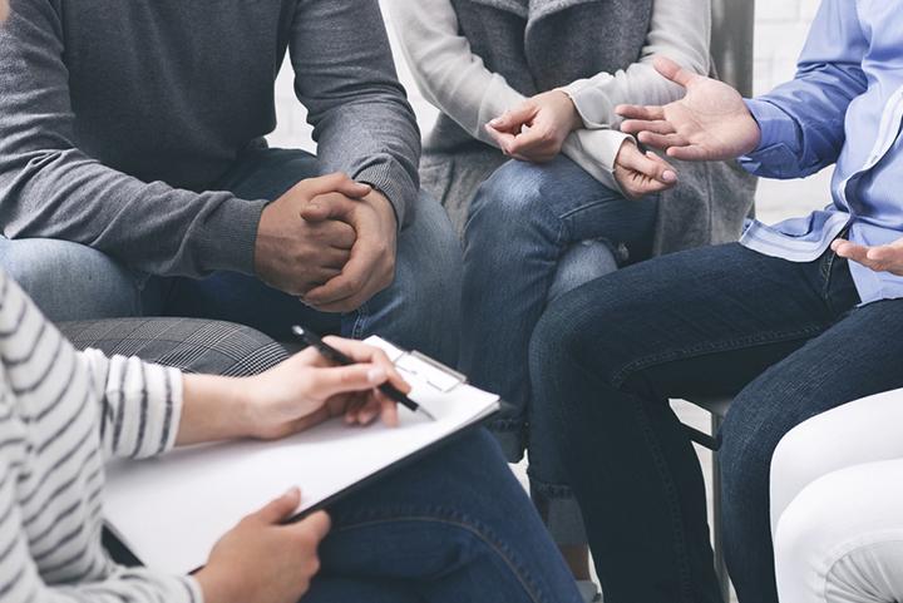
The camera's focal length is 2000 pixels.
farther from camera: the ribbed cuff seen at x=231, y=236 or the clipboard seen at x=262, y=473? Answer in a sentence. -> Of the ribbed cuff seen at x=231, y=236 and the clipboard seen at x=262, y=473, the one with the larger depth is the ribbed cuff.
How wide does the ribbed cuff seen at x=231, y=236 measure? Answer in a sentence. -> For the ribbed cuff seen at x=231, y=236, the width is 8 centimetres.
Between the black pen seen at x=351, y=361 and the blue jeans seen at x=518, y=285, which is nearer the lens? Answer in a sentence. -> Between the blue jeans seen at x=518, y=285 and the black pen seen at x=351, y=361, the one that comes first in depth is the black pen.
